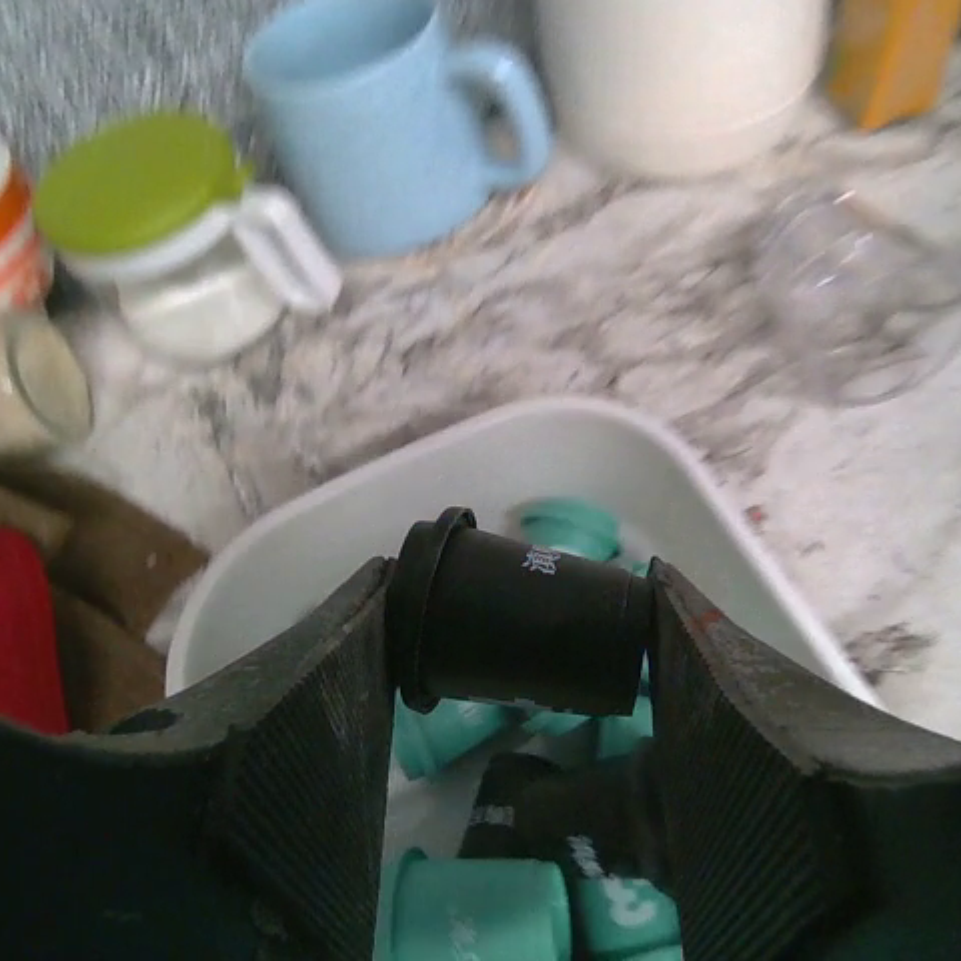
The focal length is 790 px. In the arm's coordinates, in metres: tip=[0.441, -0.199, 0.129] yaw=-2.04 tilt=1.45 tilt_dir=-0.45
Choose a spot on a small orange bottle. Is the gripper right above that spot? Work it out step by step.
Small orange bottle: pixel (889, 55)
Going straight down, the gripper lands at: (502, 577)
Error right in the image ≈ 0.158 m
Error up in the image ≈ 0.286 m
Image right, in the arm's axes = (cos(yaw), sin(yaw)) = (cos(-2.04), sin(-2.04)) = (-0.452, -0.892)
Image up, in the arm's axes = (-sin(yaw), cos(yaw)) = (0.892, -0.452)
Move = error right × image right + error up × image up = 0.158 × (-0.452, -0.892) + 0.286 × (0.892, -0.452) = (0.184, -0.270) m
Goal = tip + move = (0.441, -0.199) + (0.184, -0.270) = (0.625, -0.469) m
Distance to move = √(0.184² + (-0.270)²) = 0.327 m
Lined up (within 0.02 m)? 0.327 ≥ 0.02, so no
